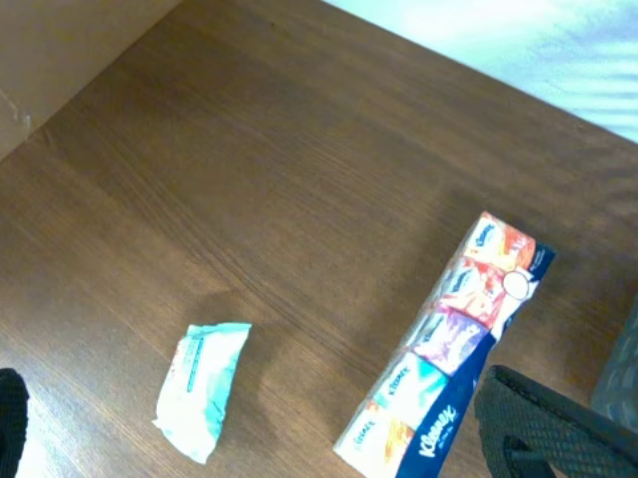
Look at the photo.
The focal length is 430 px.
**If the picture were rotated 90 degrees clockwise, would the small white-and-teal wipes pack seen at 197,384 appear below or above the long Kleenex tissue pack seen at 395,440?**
above

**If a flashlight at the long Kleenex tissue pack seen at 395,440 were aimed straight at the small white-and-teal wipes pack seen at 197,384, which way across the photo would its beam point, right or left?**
left

